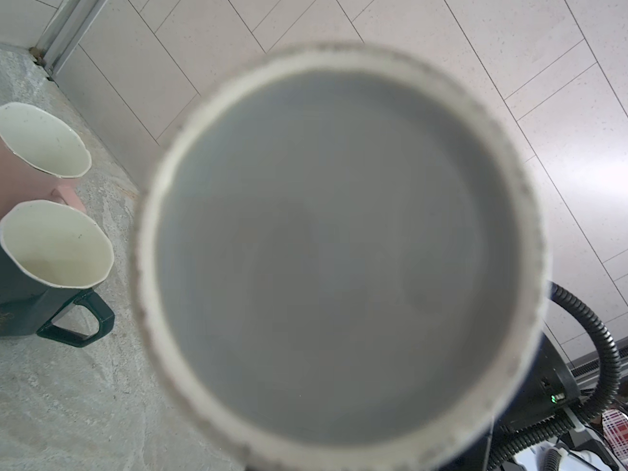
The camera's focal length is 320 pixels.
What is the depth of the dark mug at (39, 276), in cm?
26.3
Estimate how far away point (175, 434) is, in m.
0.380
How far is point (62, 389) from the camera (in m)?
0.315
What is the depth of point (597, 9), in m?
0.455
